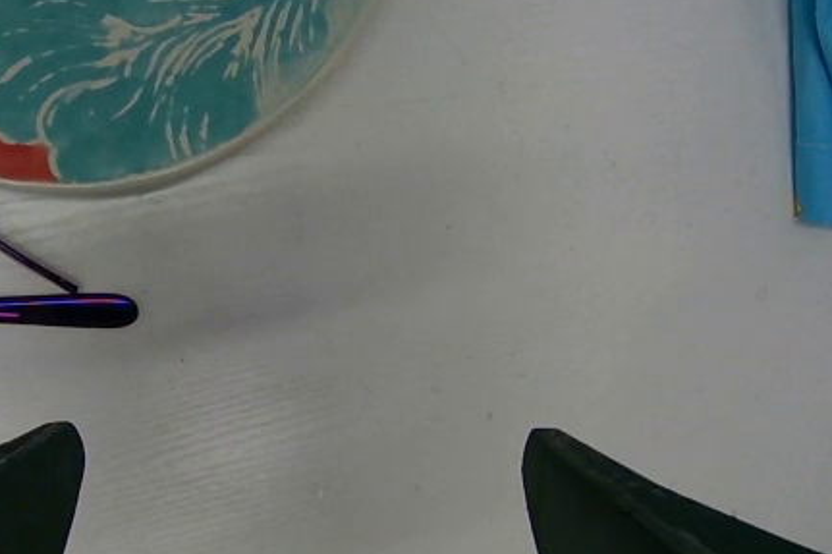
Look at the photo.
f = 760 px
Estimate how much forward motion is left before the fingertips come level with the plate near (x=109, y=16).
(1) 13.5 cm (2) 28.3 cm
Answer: (1) 13.5 cm
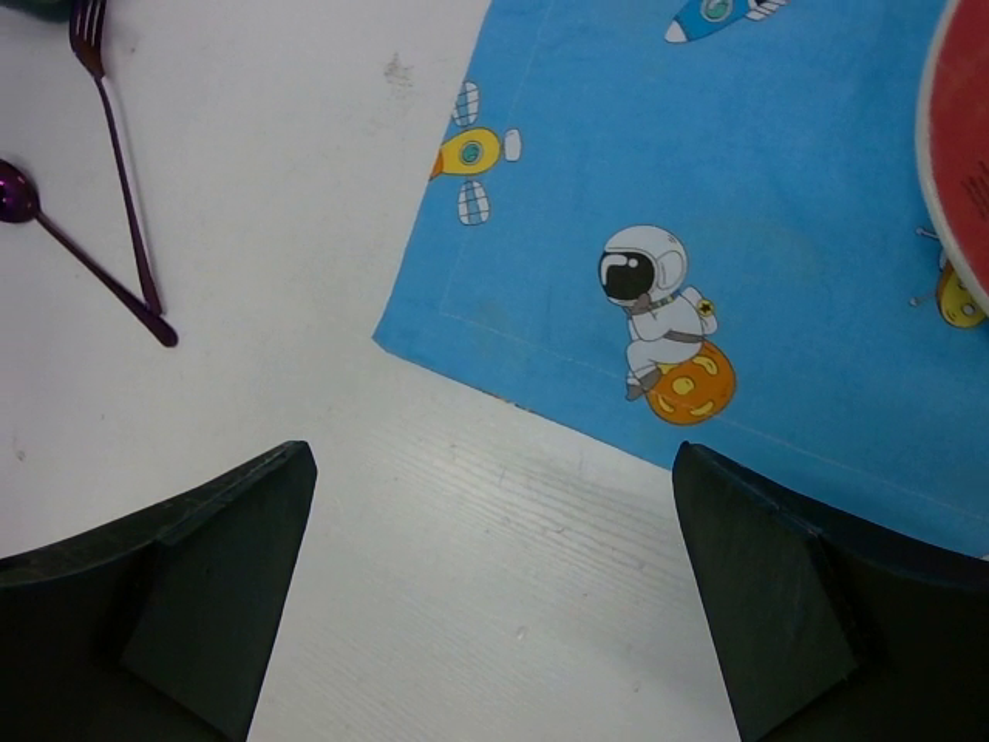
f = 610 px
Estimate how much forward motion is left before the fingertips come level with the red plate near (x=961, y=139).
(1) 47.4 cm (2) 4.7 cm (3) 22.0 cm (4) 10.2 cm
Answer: (4) 10.2 cm
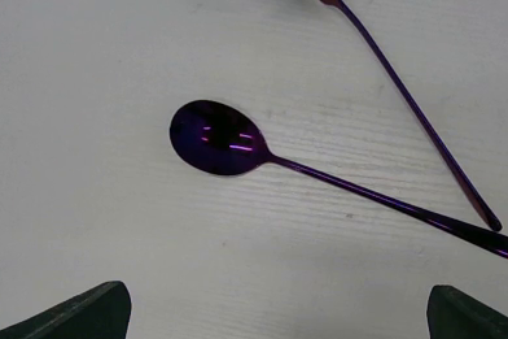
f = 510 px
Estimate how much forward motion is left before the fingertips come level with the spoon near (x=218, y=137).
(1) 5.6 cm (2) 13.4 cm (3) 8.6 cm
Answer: (2) 13.4 cm
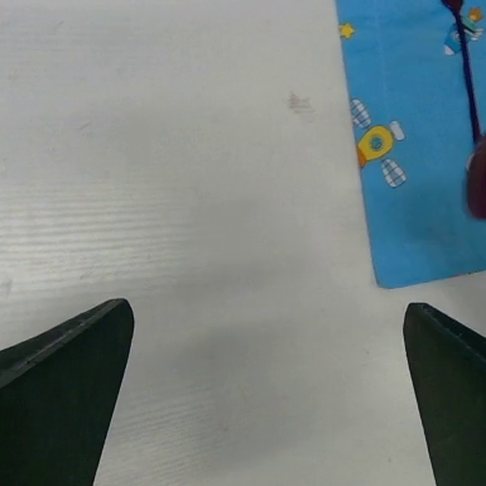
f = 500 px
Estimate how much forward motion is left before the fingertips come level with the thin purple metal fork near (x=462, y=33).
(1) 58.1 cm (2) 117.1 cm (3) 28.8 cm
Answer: (3) 28.8 cm
